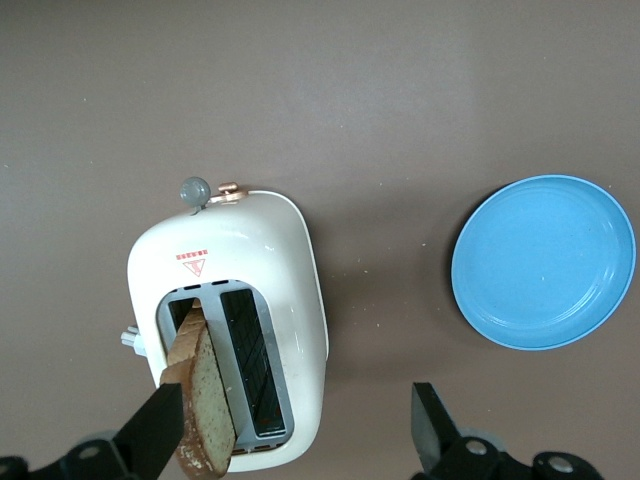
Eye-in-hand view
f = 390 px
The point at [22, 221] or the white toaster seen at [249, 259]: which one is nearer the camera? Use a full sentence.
Checking the point at [22, 221] against the white toaster seen at [249, 259], the one with less depth is the white toaster seen at [249, 259].
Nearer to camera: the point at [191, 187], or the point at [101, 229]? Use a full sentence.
Of the point at [191, 187] and the point at [101, 229], the shallower in depth is the point at [191, 187].
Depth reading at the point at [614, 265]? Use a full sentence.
From the viewpoint of this photo, the point at [614, 265] is 42.7 centimeters away.
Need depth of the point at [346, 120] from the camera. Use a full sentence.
The distance from the camera to the point at [346, 120] is 41.5 centimeters.
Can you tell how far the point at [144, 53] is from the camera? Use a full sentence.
Along the camera's viewing axis, the point at [144, 53] is 40.6 centimeters out.
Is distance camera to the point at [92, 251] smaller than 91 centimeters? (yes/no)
yes
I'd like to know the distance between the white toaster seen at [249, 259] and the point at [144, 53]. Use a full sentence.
The point at [144, 53] lies at a distance from the white toaster seen at [249, 259] of about 28.1 centimeters.
